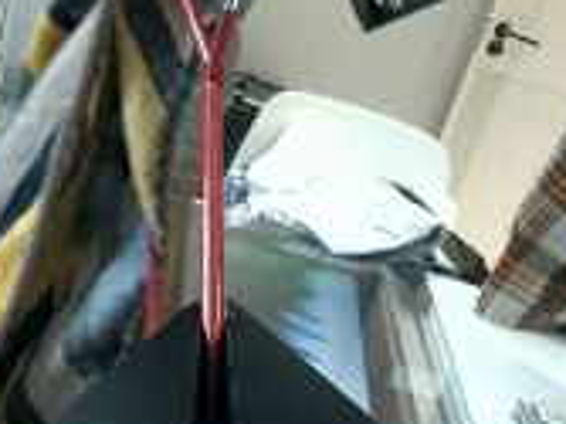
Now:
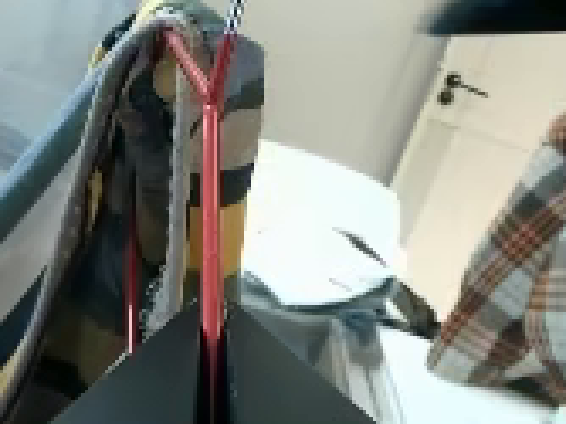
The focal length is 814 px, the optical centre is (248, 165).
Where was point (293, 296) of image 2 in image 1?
[342, 245]
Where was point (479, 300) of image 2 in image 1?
[528, 245]
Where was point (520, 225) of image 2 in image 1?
out of view
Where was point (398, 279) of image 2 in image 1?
[446, 228]
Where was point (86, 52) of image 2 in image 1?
hidden
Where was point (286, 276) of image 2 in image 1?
[335, 225]
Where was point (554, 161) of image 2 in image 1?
out of view
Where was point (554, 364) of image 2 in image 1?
out of view
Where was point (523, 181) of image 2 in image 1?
out of view
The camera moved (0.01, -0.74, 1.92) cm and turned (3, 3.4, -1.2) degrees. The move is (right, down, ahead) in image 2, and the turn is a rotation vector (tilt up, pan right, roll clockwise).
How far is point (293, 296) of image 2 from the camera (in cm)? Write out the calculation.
Same point in image 1: (342, 245)
Lens distortion: small
Corrected for the turn = (342, 245) rotated by (-3, -3.4, 1.2) degrees = (292, 289)
Disparity in y = 289 - 296 = -7 px, too small to triangulate
Depth: about 113.5 cm
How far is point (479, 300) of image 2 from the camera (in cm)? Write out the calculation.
Same point in image 1: (528, 245)
Lens distortion: small
Corrected for the turn = (528, 245) rotated by (-3, -3.4, 1.2) degrees = (475, 292)
Disparity in y = 292 - 300 = -8 px, too small to triangulate
Depth: about 109.3 cm
